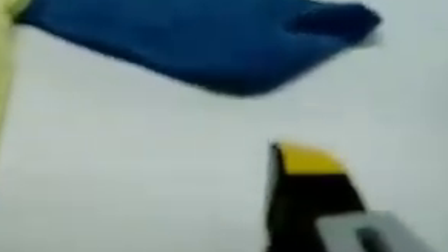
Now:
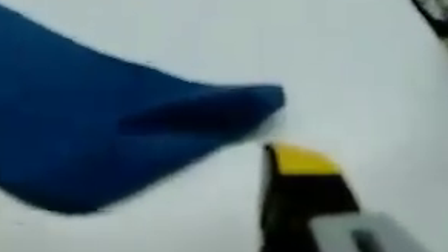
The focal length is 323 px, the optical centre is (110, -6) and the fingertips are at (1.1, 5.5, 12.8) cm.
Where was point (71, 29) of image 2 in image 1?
out of view
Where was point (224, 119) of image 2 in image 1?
[347, 26]
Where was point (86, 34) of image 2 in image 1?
out of view
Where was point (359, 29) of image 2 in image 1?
out of view
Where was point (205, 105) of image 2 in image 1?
[333, 14]
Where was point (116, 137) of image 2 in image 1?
[278, 34]
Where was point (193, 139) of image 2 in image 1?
[330, 38]
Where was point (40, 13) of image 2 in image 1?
out of view
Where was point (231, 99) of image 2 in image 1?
[350, 10]
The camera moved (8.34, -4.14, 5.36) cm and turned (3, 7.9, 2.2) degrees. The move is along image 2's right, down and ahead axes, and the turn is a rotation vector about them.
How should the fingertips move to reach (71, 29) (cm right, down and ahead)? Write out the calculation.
Match in image 1: out of view, so can't triangulate
Depth by eye ≈ 25.5 cm
Right of the camera = (x − centre x) × depth / focal length = (71 − 110) × 25.5 / 323 = -3.1 cm
Down from the camera = (y − centre y) × depth / focal length = (29 − (-6)) × 25.5 / 323 = 2.8 cm
Offset = (right, down, depth) − fingertips = (-3.1, 2.8, 25.5) − (1.1, 5.5, 12.8) = (-4.2, -2.7, 12.7) cm
Is that point where the fingertips would close? no
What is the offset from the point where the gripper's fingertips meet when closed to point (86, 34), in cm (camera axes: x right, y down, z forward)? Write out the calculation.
Match in image 1: out of view, so can't triangulate
Depth by eye ≈ 24.8 cm
Right of the camera = (x − centre x) × depth / focal length = (86 − 110) × 24.8 / 323 = -1.8 cm
Down from the camera = (y − centre y) × depth / focal length = (34 − (-6)) × 24.8 / 323 = 3.1 cm
Offset = (right, down, depth) − fingertips = (-1.8, 3.1, 24.8) − (1.1, 5.5, 12.8) = (-2.9, -2.4, 12.0) cm
Is that point where the fingertips would close? no
